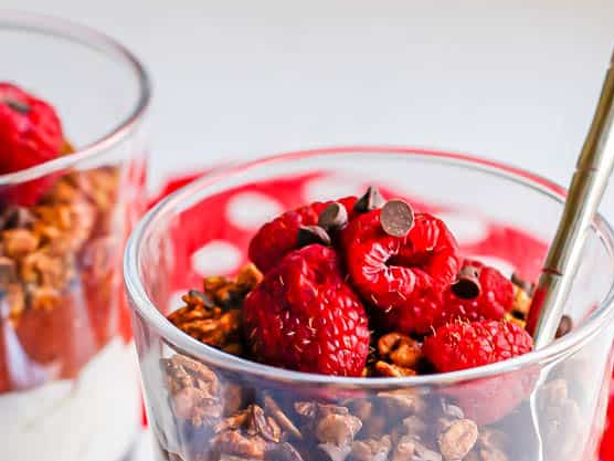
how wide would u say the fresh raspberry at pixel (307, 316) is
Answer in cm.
Looks like 2.2 centimetres.
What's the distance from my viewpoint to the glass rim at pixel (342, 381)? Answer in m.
Maybe 0.340 metres.
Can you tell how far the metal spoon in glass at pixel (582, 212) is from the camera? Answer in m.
Estimated at 0.377 metres.
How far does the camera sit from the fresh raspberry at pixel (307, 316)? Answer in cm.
35.9 centimetres.
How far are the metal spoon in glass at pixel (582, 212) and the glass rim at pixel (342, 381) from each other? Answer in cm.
Just about 6.2 centimetres.
